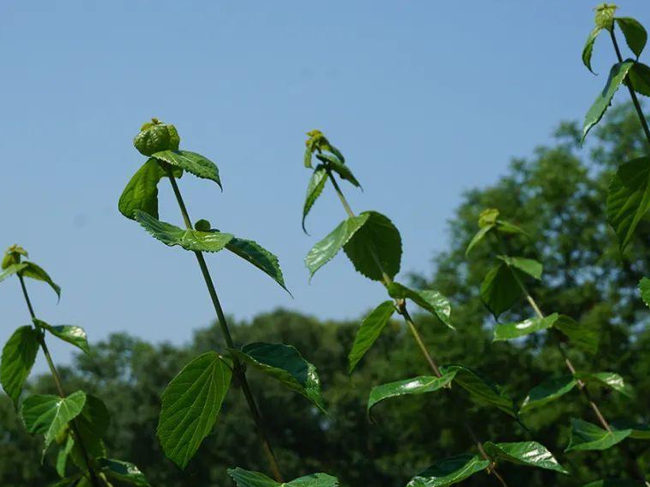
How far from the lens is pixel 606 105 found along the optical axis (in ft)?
6.14

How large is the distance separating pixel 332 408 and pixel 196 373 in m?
37.6

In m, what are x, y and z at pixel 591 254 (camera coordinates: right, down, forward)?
(8.24, 0.34, 31.94)

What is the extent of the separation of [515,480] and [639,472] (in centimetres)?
3137

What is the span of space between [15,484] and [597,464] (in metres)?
31.9

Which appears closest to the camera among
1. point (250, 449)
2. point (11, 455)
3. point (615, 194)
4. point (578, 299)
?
point (615, 194)

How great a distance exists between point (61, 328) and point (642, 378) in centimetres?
2843

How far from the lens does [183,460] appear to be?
1528 mm

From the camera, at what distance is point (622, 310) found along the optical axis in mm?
30252

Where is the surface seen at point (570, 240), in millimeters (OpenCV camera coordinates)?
(7540, -79, 31772)

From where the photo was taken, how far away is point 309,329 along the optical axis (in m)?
41.8

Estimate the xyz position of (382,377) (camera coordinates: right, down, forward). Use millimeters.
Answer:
(1866, 4376, 33648)

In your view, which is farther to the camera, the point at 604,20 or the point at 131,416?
the point at 131,416

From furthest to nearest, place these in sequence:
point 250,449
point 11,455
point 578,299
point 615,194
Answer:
point 11,455 > point 250,449 > point 578,299 > point 615,194

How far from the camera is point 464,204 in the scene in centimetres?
3424

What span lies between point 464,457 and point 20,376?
1000mm

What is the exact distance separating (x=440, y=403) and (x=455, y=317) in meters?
2.99

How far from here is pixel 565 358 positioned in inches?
99.3

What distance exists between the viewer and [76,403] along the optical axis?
7.03 feet

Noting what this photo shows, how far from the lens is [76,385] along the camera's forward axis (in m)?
39.0

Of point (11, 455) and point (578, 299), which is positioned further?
point (11, 455)

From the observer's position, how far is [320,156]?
2.00m
